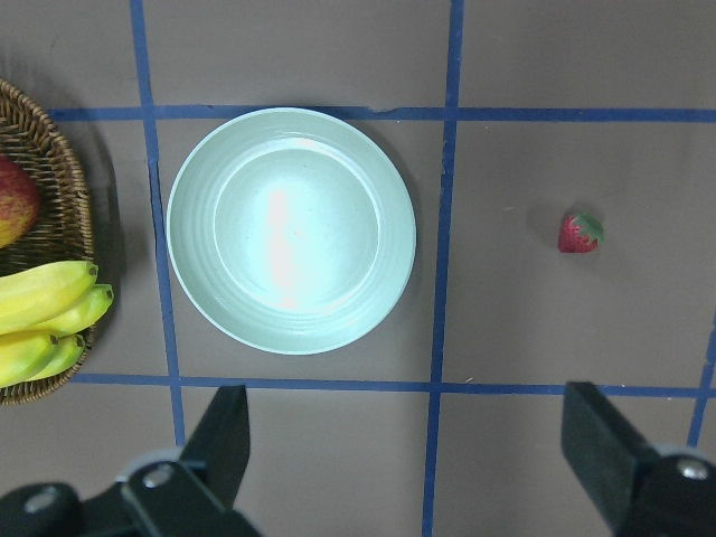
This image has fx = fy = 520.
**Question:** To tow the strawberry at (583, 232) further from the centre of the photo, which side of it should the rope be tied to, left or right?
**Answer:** right

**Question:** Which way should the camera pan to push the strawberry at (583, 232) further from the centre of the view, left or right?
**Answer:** left

